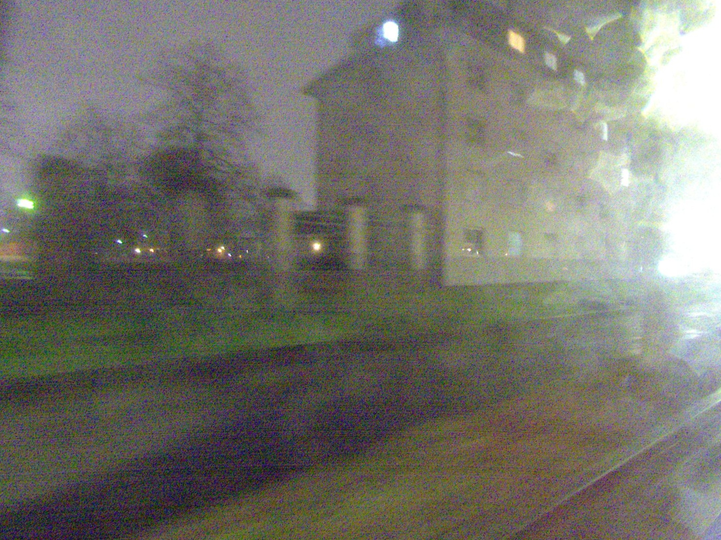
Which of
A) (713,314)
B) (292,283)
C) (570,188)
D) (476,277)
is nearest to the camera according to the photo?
(713,314)

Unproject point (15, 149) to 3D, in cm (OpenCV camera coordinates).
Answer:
(-2039, -686, 2851)

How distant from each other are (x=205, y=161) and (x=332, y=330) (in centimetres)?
2938

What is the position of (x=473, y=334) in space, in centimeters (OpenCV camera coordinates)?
(211, 116, 909)

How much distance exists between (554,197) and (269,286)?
20035mm

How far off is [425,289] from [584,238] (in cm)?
1791

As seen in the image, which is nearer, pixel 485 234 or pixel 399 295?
pixel 399 295

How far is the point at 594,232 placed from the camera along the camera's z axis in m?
32.3

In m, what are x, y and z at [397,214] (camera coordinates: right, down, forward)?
(1.92, -2.76, 25.01)

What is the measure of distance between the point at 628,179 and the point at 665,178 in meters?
34.8

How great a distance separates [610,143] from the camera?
33764 millimetres

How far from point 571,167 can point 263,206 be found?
71.3ft

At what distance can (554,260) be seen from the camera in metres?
28.9

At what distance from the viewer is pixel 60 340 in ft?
23.9

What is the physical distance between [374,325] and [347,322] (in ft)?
2.29

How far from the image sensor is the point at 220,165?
33.5 metres

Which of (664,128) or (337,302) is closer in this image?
(664,128)

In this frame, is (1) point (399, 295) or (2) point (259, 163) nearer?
(1) point (399, 295)

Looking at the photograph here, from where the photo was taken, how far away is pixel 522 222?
26.7 metres

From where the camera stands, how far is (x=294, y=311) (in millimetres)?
11475

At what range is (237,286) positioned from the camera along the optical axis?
15.7 m

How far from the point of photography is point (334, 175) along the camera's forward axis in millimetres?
29140

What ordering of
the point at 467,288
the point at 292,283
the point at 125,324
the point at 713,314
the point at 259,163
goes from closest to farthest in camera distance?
the point at 125,324 → the point at 713,314 → the point at 292,283 → the point at 467,288 → the point at 259,163
